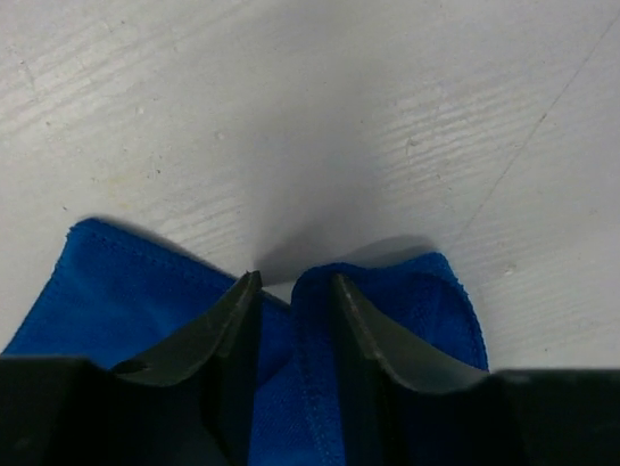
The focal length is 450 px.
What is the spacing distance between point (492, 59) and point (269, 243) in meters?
0.083

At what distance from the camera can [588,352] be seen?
16.3cm

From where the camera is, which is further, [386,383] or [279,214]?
[279,214]

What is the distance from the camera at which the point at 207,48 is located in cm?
11.9

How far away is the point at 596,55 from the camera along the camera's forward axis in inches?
4.63

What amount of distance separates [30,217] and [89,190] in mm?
24

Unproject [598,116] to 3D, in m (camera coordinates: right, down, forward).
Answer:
(0.080, -0.032, 0.125)

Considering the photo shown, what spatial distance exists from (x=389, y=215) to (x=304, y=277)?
0.035m

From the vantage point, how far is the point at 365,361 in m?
0.077

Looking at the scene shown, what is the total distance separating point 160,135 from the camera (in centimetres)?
13.0

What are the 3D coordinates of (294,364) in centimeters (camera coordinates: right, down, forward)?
(-0.6, 4.6, 15.7)

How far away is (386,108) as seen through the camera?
0.411 ft

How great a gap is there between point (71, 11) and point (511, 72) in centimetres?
11.8

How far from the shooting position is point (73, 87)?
0.124m

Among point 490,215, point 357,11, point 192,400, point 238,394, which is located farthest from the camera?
point 490,215

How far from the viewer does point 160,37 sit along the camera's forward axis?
0.387 ft

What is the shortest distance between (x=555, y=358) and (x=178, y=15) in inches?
6.65

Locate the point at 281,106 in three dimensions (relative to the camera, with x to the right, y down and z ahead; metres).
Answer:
(-0.008, -0.036, 0.126)

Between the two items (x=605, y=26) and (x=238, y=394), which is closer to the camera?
(x=238, y=394)

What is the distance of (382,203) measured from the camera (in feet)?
0.453

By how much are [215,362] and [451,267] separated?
9.6 centimetres

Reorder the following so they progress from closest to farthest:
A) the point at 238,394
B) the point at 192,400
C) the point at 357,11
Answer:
the point at 192,400
the point at 238,394
the point at 357,11

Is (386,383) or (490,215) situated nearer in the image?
(386,383)
